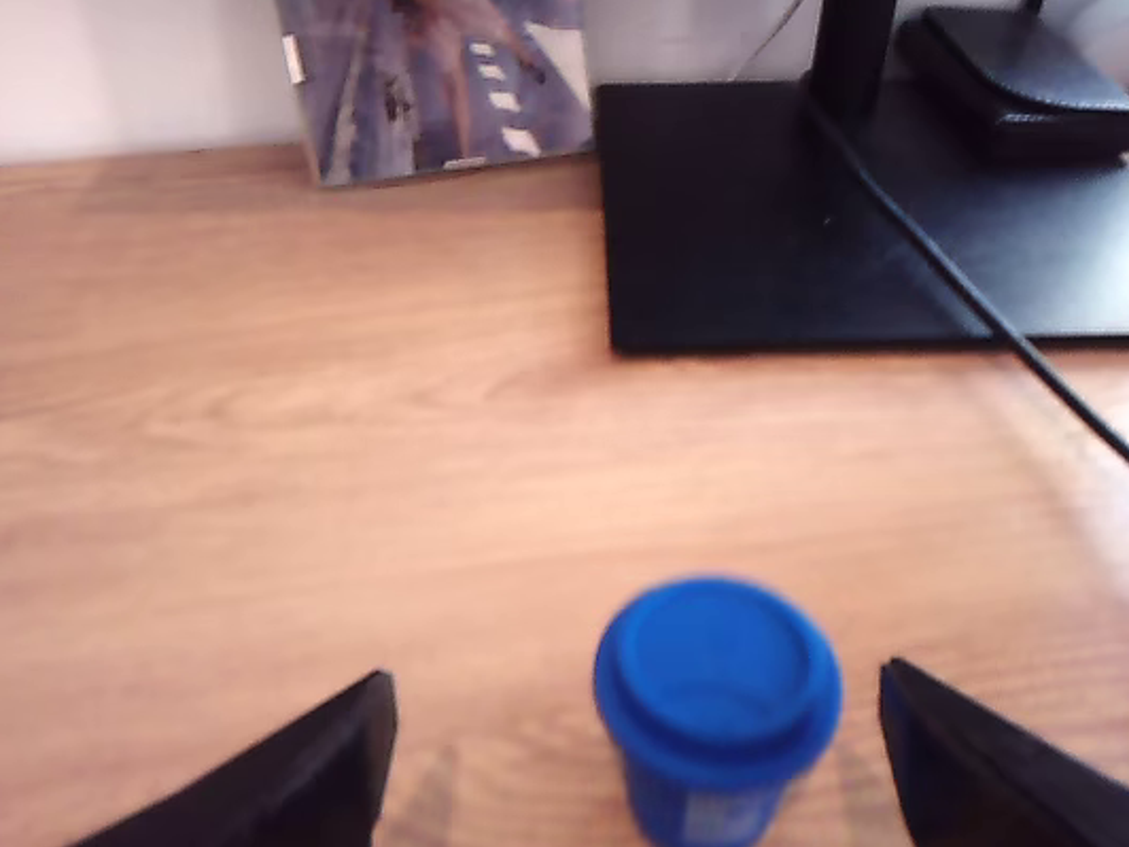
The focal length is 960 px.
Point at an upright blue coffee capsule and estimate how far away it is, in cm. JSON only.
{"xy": [716, 712], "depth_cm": 12.6}
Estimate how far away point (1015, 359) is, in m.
0.260
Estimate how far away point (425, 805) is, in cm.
16.1
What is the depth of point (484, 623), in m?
0.191
